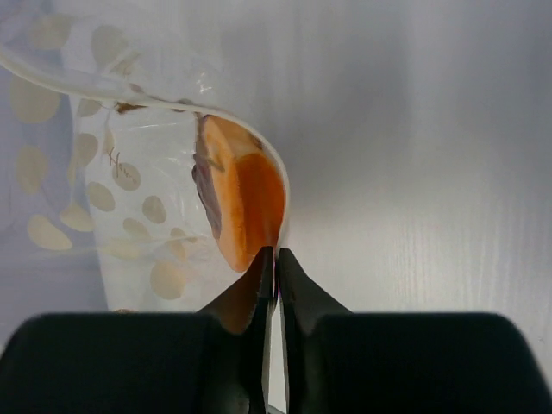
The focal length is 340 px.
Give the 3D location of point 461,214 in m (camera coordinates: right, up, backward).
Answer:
(0.122, -0.002, -0.226)

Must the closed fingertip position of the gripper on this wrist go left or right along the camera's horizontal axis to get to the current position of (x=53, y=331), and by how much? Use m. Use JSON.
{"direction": "left", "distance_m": 0.021}

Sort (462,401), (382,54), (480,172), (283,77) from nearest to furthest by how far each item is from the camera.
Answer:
1. (462,401)
2. (480,172)
3. (382,54)
4. (283,77)

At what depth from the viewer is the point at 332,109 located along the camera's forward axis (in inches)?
10.91

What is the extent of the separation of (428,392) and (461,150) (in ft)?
0.737

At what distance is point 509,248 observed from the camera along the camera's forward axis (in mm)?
211

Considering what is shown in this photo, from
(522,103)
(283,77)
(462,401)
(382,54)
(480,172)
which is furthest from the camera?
(283,77)

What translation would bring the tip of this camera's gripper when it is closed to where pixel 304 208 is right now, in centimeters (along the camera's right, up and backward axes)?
(2.5, 2.2, -16.6)

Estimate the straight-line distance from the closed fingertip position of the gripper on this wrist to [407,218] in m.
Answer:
0.142

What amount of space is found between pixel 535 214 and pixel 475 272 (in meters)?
0.052

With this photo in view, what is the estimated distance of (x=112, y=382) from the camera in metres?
0.030

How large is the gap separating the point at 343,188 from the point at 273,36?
15.0cm

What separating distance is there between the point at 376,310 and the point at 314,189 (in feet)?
0.383

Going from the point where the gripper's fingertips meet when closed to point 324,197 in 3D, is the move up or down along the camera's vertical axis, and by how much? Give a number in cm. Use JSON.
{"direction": "up", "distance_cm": 3.1}

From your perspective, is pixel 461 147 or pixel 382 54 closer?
pixel 461 147

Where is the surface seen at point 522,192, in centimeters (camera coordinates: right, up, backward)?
(14.7, 1.1, -20.2)

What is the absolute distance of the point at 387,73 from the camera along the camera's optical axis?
0.243 meters

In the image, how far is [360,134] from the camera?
26.4 centimetres

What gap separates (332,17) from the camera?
26.2 cm

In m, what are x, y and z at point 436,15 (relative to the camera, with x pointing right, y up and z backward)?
(0.101, 0.125, -0.215)

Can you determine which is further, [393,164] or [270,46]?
[270,46]

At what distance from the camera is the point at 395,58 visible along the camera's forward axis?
0.237 meters

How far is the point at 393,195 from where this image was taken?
25.5 cm

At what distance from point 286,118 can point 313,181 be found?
0.063 m

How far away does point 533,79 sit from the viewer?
189 millimetres

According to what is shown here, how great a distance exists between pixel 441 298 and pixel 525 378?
239 mm

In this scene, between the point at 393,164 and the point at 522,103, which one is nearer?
the point at 522,103
